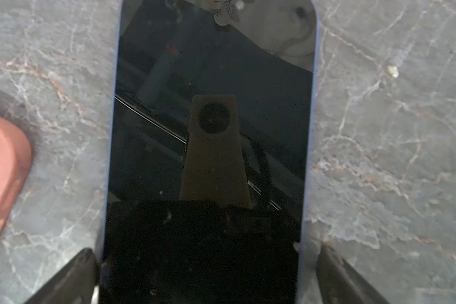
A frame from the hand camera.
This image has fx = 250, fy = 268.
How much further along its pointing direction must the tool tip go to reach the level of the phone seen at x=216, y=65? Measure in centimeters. The phone seen at x=216, y=65: 3.2 centimeters.
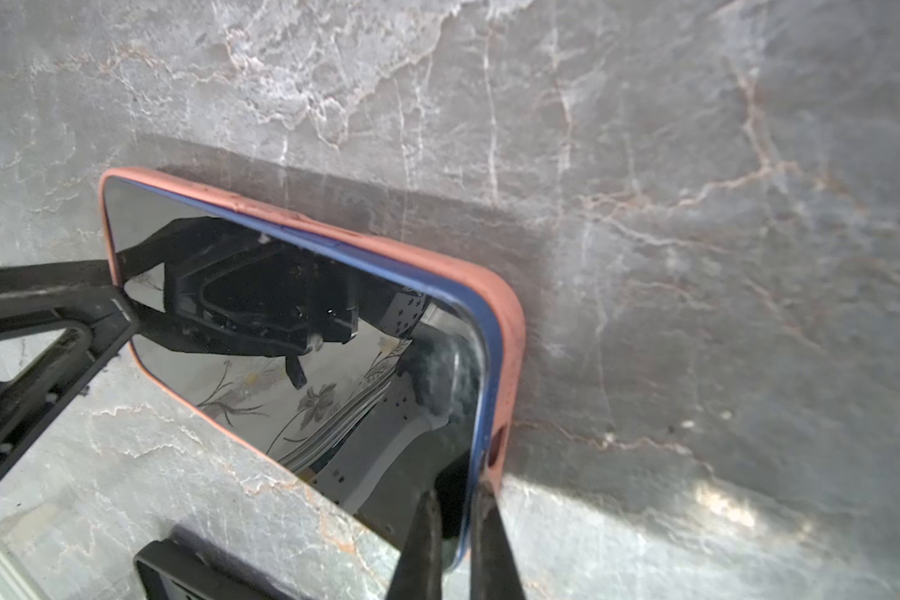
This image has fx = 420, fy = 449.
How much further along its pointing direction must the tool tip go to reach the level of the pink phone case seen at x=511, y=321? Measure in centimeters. The pink phone case seen at x=511, y=321: 1.5 centimeters.
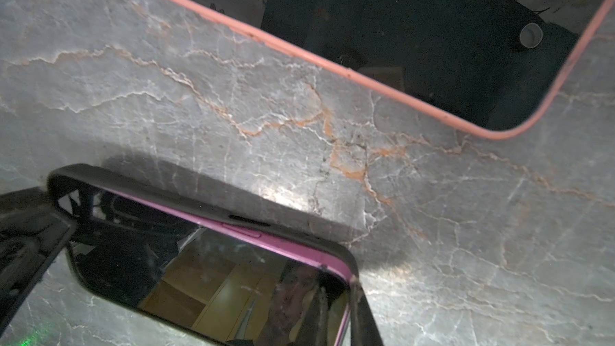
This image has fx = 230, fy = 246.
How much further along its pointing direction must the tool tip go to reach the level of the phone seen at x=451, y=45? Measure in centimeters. The phone seen at x=451, y=45: 1.7 centimeters.
